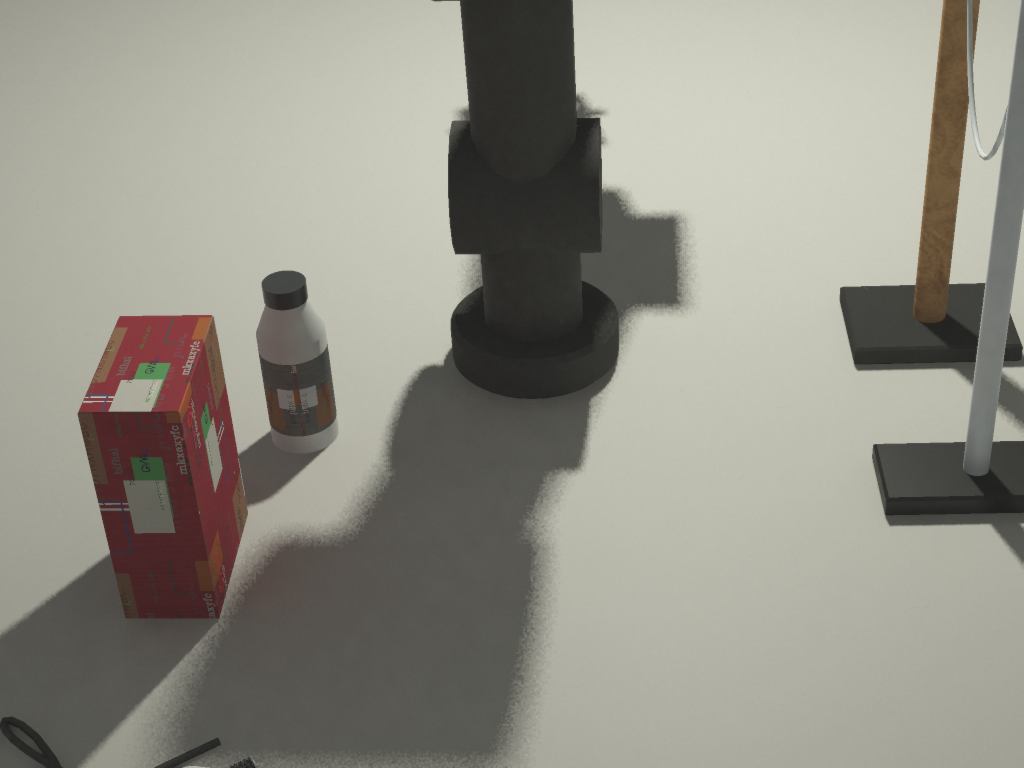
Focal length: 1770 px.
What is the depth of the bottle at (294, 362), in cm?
127.7
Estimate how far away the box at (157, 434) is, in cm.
110.3
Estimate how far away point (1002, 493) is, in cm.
114.2
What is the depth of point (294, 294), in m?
1.177
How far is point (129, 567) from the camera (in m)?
1.081
